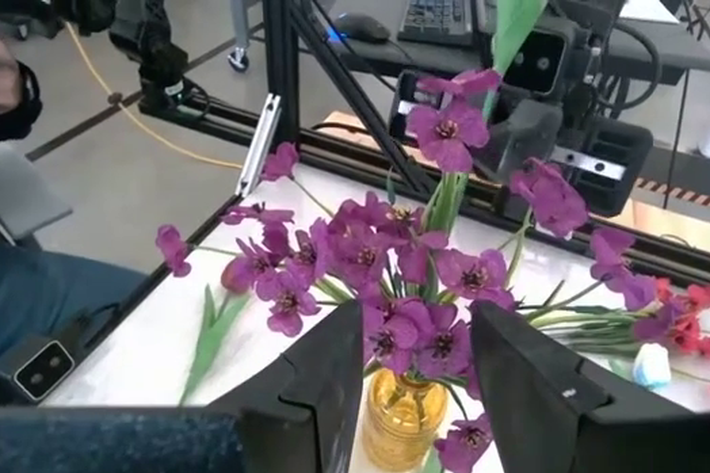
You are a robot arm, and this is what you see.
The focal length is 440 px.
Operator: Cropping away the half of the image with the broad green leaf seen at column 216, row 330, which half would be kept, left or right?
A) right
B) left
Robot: A
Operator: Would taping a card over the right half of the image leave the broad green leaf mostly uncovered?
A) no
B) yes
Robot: B
